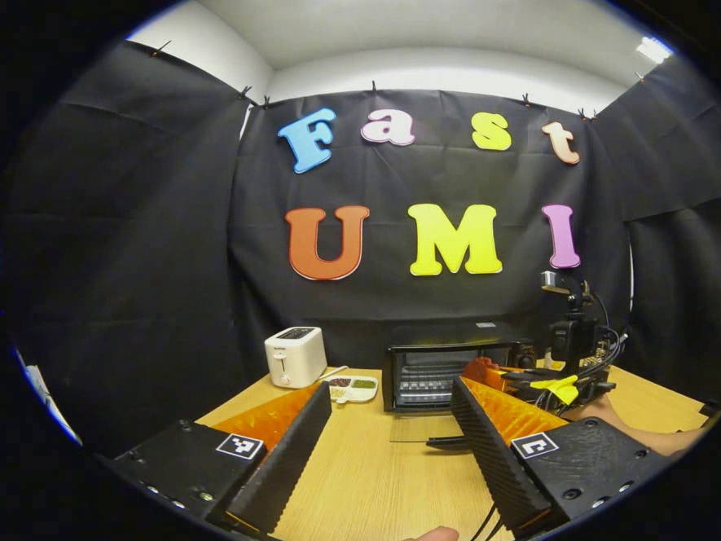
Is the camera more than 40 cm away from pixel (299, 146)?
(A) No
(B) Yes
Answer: B
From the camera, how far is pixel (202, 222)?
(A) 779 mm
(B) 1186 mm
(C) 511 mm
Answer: A
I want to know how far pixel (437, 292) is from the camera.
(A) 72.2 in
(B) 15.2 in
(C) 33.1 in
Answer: C
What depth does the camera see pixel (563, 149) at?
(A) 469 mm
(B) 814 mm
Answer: B
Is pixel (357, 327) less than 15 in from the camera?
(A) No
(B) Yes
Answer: A
